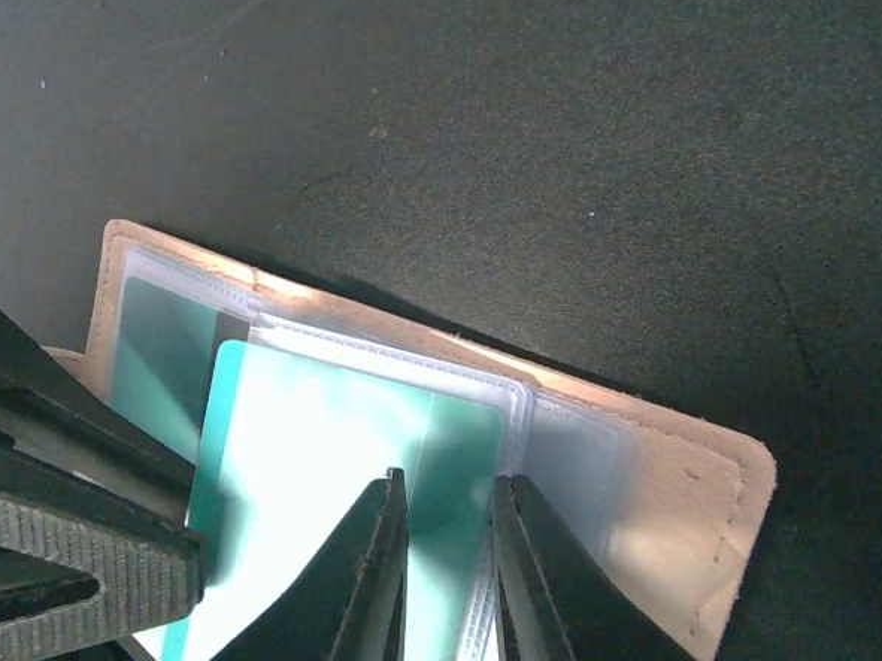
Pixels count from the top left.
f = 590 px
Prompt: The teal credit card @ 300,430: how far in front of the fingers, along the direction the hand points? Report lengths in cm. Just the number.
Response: 1.3

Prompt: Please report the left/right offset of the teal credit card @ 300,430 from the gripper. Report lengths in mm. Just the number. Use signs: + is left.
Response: +27

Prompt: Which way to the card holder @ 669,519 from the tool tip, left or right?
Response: right

